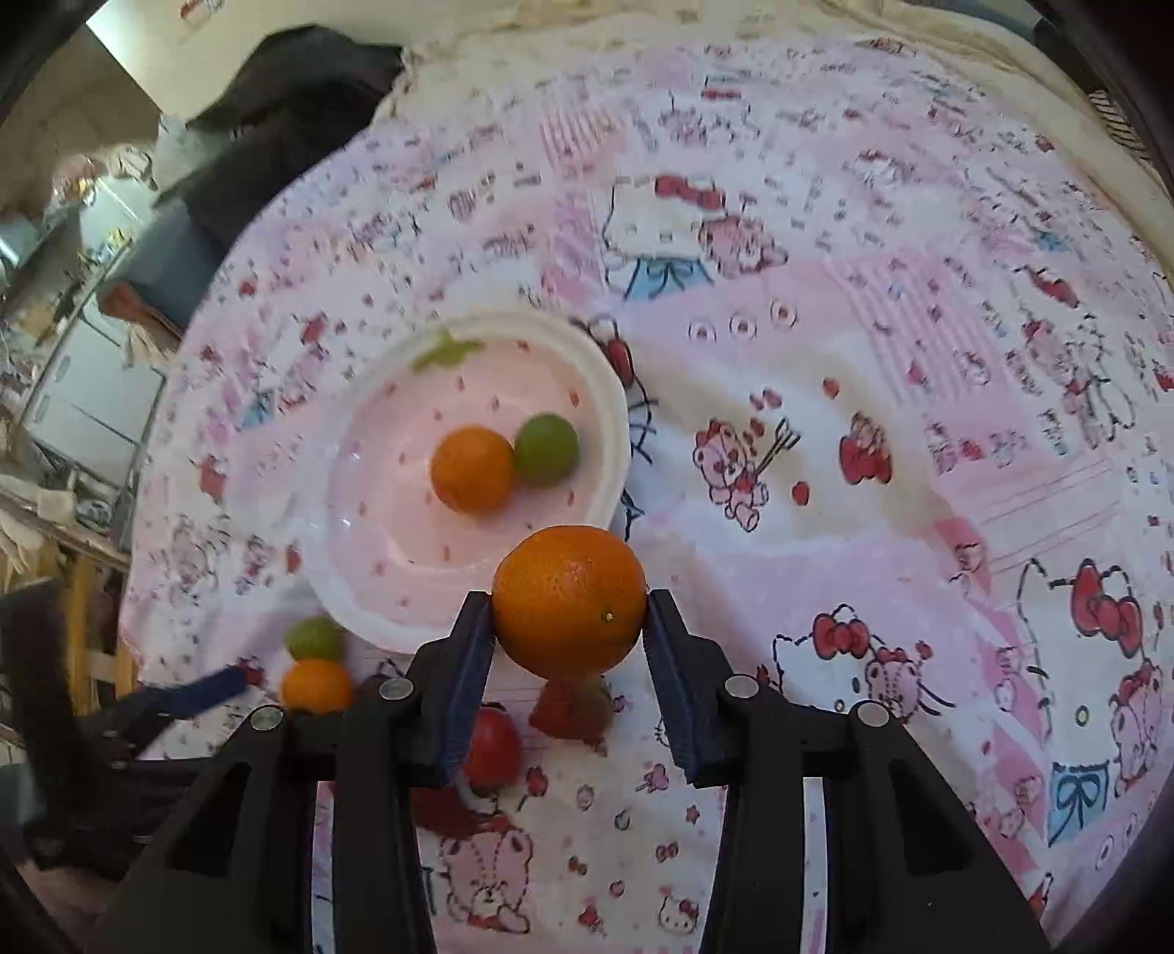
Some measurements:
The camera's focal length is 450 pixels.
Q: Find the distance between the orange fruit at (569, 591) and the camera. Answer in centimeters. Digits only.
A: 10.5
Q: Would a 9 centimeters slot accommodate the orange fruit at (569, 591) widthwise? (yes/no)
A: Yes
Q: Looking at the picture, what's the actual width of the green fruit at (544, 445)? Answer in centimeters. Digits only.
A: 3.0
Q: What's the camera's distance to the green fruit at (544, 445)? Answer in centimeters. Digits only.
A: 21.1
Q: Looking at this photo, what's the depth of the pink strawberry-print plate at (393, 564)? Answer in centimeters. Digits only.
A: 23.3
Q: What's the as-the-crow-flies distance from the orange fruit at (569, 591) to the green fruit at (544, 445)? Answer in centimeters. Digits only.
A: 11.6
